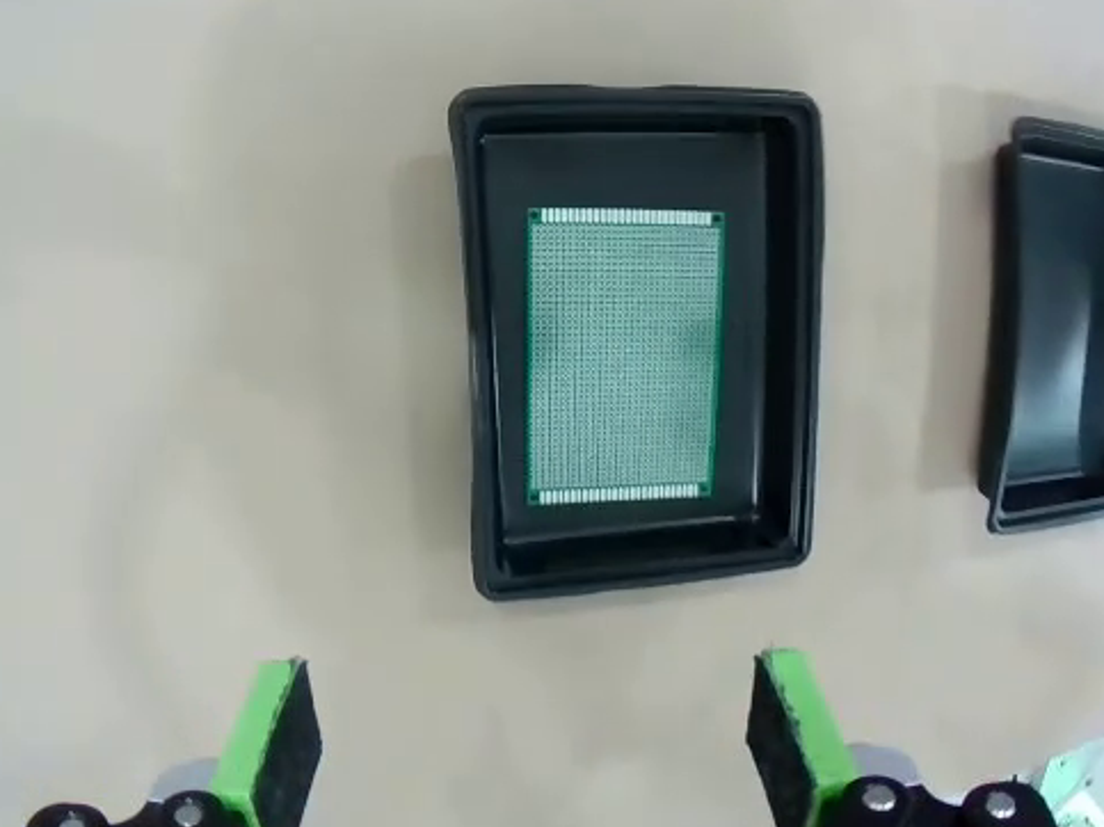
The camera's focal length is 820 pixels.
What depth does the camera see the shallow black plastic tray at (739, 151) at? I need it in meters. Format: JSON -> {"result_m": 0.312}
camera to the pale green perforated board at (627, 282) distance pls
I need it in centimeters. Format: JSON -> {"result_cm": 32.1}
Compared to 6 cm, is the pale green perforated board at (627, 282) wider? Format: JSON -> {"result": true}
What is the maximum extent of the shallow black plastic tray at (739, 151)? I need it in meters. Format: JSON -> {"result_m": 0.190}
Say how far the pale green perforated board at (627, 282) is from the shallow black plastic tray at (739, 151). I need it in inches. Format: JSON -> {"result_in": 2.8}
